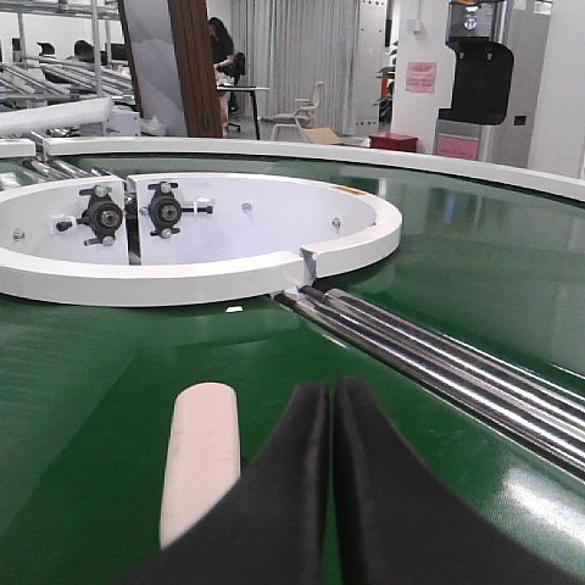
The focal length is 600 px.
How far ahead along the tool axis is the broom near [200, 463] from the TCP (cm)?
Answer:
~15.5cm
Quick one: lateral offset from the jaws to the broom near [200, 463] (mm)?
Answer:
65mm left
